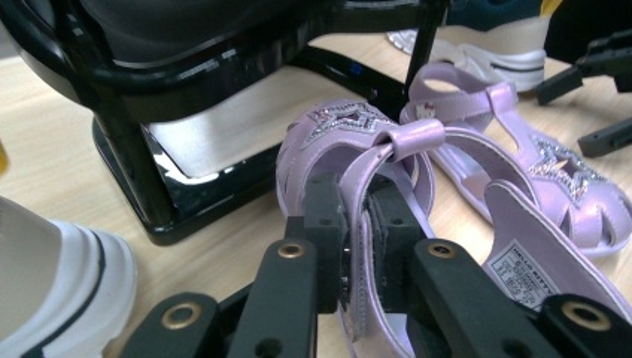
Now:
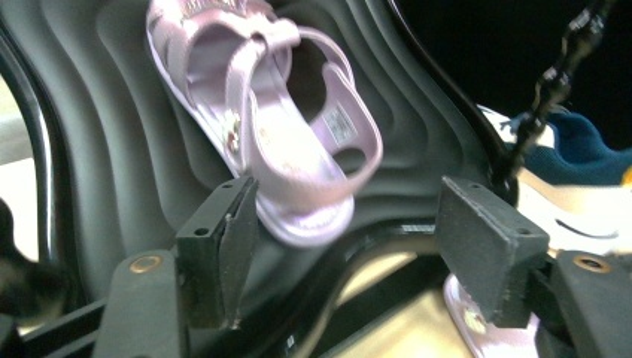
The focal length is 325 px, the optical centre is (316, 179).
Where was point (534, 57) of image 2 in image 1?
out of view
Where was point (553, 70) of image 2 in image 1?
out of view
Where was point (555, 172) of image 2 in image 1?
[486, 17]
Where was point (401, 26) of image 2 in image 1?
out of view
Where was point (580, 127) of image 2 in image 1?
out of view
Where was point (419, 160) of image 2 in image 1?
out of view
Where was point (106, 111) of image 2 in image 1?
out of view
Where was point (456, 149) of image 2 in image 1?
out of view
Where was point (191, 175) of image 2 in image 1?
out of view
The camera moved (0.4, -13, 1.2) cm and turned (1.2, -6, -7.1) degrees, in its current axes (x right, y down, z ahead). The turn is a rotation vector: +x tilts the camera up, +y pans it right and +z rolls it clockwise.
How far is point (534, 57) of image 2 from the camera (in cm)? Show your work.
In image 1: out of view, so can't triangulate
Estimated depth ≈ 56.6 cm
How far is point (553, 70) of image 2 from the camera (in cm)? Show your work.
In image 1: out of view, so can't triangulate
Estimated depth ≈ 18.5 cm
